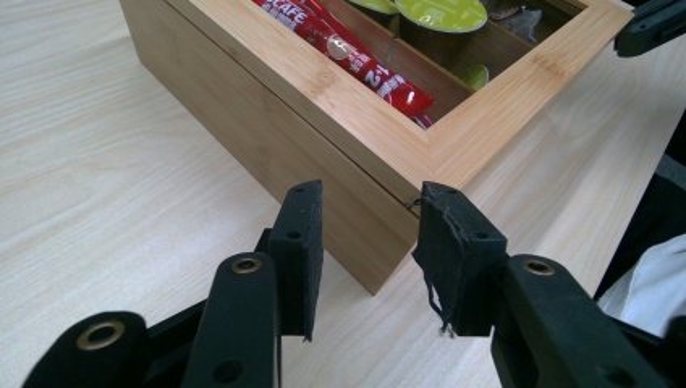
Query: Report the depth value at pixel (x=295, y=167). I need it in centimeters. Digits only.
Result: 16.6
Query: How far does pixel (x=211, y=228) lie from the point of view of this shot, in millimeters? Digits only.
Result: 186
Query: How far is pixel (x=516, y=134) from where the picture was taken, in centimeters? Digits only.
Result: 14.0
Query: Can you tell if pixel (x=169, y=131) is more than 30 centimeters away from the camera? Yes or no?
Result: no
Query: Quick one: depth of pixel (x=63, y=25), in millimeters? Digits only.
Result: 258
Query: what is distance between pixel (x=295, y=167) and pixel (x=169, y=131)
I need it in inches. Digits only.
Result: 4.1
